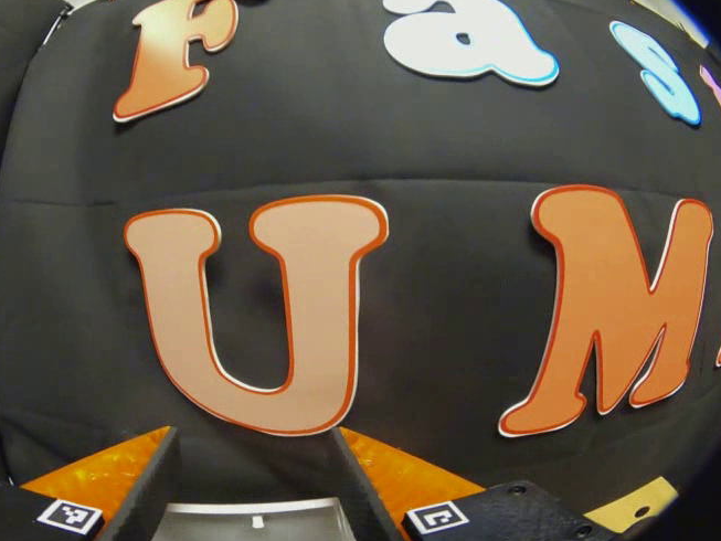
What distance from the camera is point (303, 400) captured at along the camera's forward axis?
0.415 m

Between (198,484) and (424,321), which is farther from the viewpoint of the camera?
(198,484)

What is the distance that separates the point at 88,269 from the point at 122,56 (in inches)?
19.63

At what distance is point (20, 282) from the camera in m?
0.388

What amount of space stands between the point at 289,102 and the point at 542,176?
1.131 feet

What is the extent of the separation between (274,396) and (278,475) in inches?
6.83

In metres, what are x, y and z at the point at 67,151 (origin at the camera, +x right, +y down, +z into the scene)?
(-0.493, -0.243, 0.426)

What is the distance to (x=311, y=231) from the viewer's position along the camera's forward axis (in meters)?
0.381

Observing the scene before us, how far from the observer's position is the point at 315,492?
0.446 m

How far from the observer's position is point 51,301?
0.402 meters

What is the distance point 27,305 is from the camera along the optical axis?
15.32 inches

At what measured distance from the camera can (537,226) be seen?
369mm

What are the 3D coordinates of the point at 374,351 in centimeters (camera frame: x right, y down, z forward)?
(2.1, 10.8, 41.2)

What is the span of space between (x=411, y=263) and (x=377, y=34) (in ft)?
1.268

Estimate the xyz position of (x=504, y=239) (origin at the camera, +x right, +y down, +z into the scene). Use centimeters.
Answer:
(16.7, -3.7, 38.1)

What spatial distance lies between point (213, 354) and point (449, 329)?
302 mm

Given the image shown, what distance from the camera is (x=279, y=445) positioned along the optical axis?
0.436m

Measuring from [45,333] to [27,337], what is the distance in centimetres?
4.9

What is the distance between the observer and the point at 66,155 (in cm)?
42.5
